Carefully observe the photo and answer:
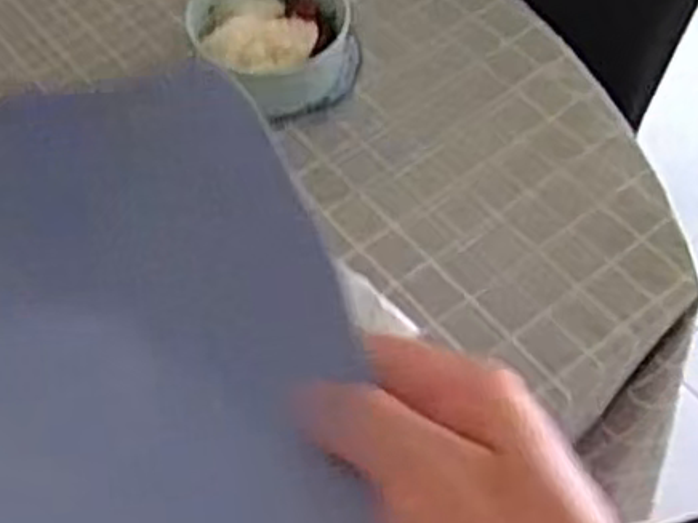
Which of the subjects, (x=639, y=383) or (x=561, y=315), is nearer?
(x=561, y=315)

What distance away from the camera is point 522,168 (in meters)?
0.97

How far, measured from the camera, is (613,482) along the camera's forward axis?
3.483 ft

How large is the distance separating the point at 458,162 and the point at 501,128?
0.201 feet

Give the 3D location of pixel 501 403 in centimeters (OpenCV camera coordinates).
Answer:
(4.0, 3.8, 27.9)

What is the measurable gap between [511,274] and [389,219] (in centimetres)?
11.8

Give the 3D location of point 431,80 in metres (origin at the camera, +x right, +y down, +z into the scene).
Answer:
(0.082, -0.182, 1.036)

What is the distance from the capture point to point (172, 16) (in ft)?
3.55

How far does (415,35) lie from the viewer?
1069mm

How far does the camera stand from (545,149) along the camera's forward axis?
0.98m

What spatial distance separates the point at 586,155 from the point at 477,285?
18.4cm

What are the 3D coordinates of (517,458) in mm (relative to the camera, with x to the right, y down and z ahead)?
(42, 50, 264)

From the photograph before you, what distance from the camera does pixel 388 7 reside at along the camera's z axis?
1.08 metres

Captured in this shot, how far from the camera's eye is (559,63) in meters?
1.05

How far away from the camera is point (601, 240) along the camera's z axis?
91.8 cm

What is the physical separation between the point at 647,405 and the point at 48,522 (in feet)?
2.29

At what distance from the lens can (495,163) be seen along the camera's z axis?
3.181ft

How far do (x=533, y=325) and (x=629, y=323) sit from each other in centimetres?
8.1

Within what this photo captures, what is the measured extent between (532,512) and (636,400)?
2.519ft

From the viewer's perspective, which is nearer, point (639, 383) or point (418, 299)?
point (418, 299)
